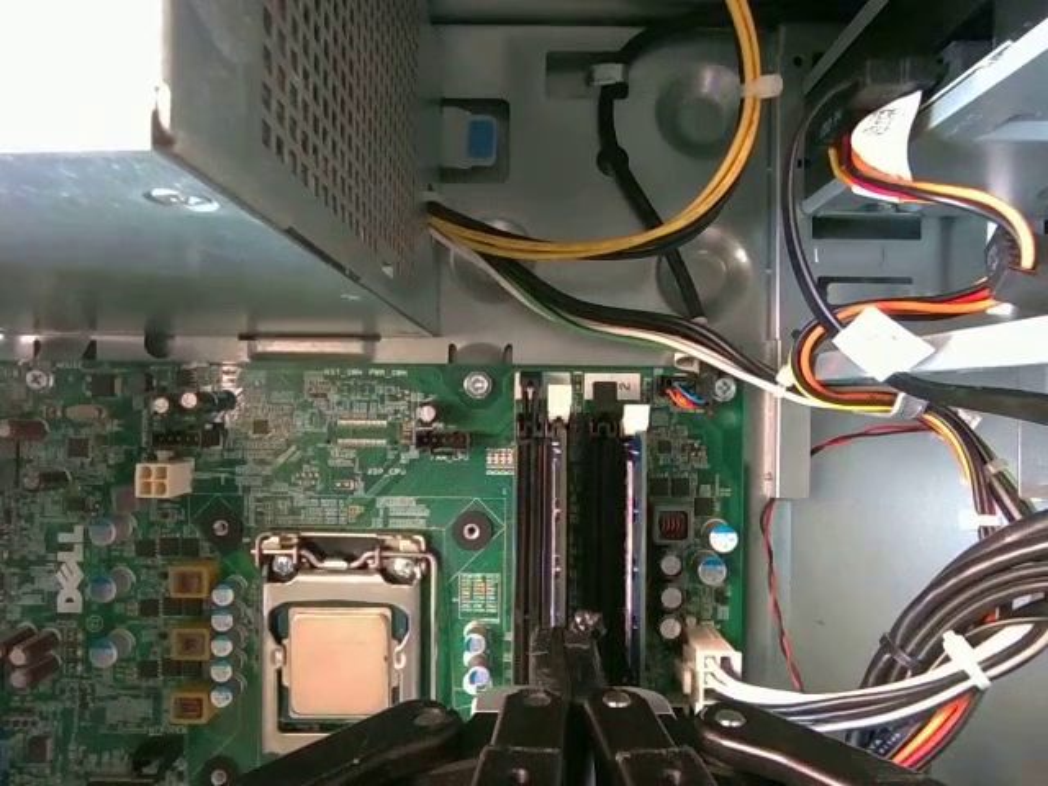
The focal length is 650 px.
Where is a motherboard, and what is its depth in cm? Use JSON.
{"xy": [99, 460], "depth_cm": 19.4}
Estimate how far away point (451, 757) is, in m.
0.10
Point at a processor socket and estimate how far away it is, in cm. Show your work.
Location: (338, 657)
Opposite edges: (338, 608), (338, 718)
Size in the image = 718 - 608 = 110 px
Physical size ≈ 3.2 cm
Depth = focal length · physical size / size in the image = 650 · 3.2 / 110 = 18.9 cm
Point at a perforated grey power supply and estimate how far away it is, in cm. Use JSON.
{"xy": [248, 162], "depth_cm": 6.7}
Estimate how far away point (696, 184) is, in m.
0.20
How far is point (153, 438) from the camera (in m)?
0.19
